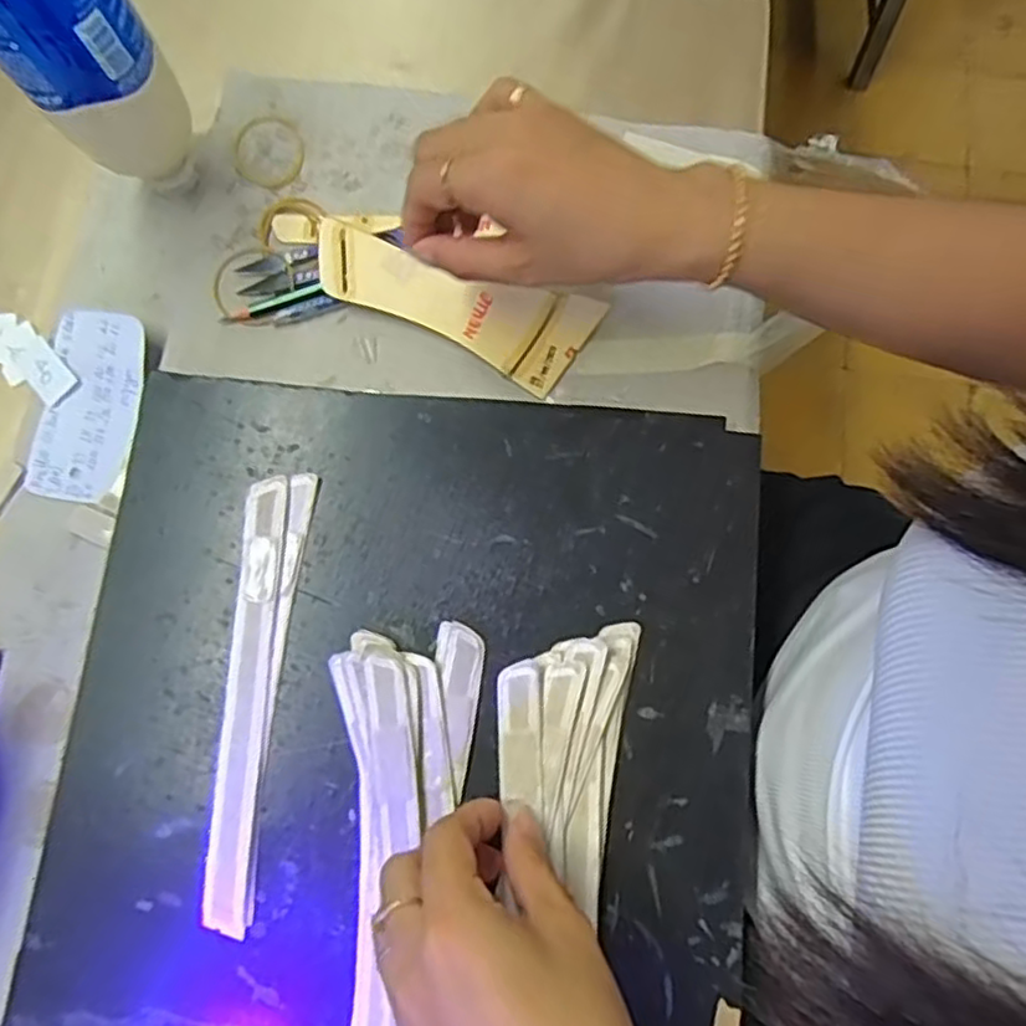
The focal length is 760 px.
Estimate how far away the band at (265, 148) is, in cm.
45.1
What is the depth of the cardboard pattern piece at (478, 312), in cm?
42.2
